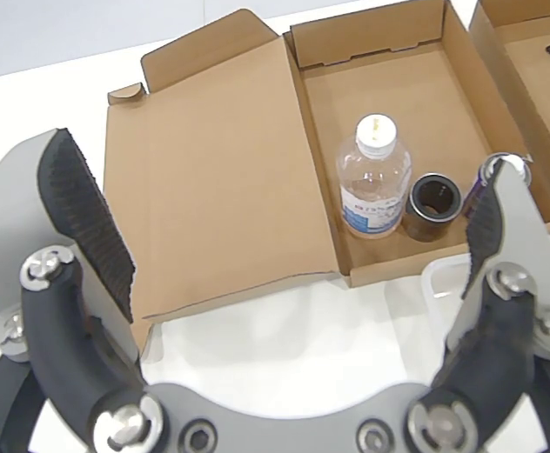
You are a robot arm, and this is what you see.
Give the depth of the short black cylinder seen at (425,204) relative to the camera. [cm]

Approximately 41.6 cm.

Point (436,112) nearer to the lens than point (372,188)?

Nope.

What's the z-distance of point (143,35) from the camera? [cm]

Approximately 173.0 cm.

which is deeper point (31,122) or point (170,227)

Point (31,122).

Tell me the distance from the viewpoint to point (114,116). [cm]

Approximately 57.0 cm.

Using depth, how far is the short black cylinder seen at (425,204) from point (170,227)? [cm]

Approximately 28.1 cm.

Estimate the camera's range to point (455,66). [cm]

Approximately 50.1 cm.

